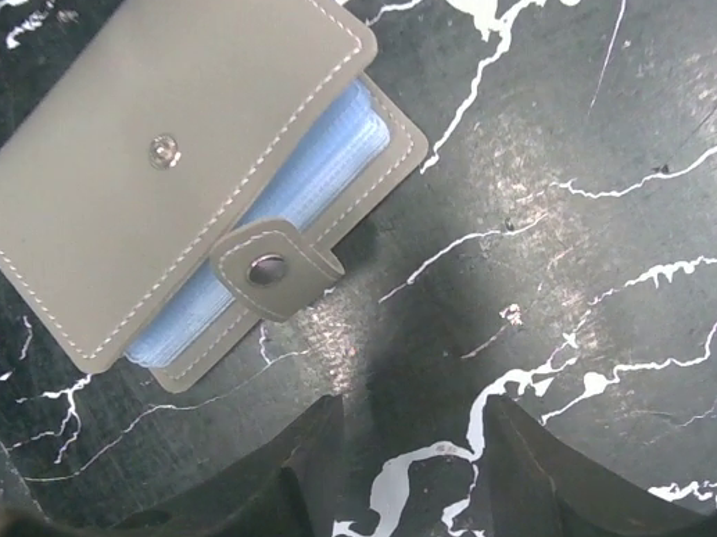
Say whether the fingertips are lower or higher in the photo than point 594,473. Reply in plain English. The fingertips are higher in the photo.
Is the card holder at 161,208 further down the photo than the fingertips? No.
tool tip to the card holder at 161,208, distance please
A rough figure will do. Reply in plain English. Distance from the fingertips to the card holder at 161,208: 8 centimetres.
